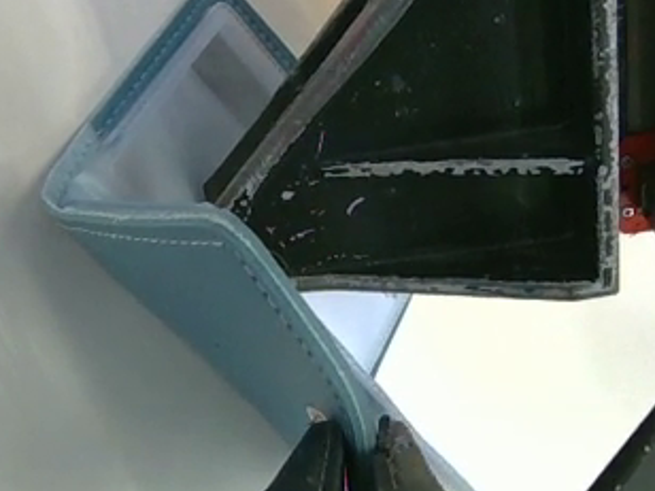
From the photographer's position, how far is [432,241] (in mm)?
153

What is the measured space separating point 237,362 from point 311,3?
113 mm

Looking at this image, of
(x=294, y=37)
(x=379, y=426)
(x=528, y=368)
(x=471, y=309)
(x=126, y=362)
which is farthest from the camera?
(x=528, y=368)

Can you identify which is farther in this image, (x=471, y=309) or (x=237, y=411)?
(x=471, y=309)

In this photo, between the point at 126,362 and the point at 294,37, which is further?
the point at 294,37

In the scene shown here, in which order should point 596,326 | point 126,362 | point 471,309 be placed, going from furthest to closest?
point 596,326, point 471,309, point 126,362

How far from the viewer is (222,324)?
0.161 m

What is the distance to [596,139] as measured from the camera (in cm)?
13.2

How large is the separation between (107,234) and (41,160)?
0.029m

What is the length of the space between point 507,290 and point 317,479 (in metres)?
0.056

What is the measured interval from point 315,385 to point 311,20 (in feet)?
0.427

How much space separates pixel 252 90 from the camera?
0.219 meters

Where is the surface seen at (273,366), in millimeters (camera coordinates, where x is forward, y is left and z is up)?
(158, 10, -23)

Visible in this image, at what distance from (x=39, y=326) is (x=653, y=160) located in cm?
12.0

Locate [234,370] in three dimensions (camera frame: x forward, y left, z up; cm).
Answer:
(18.4, 2.0, -2.8)

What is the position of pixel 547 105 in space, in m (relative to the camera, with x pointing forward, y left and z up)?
(0.141, -0.037, 0.023)

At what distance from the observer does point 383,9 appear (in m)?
0.133

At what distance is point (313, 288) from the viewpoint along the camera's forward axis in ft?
0.526

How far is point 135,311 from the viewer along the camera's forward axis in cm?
18.4

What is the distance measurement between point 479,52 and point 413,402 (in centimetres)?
13.5

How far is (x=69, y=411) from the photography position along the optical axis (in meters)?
0.169

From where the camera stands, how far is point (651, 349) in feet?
1.228
